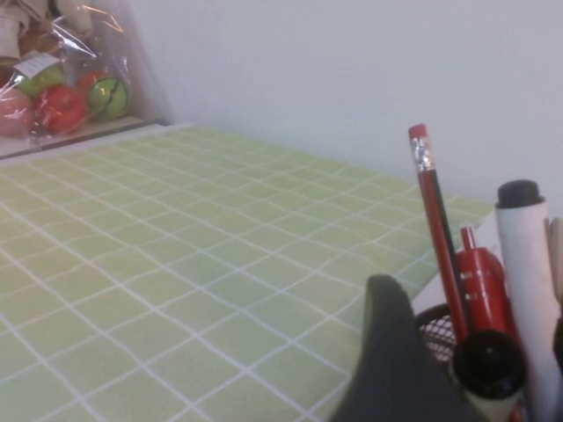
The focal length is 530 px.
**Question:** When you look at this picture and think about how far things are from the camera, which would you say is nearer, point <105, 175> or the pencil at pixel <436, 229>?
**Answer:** The pencil at pixel <436, 229>.

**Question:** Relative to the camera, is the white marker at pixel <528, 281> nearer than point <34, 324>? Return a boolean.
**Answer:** True

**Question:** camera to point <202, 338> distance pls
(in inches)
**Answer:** 13.5 in.

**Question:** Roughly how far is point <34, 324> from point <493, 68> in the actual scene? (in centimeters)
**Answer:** 44.0 cm.

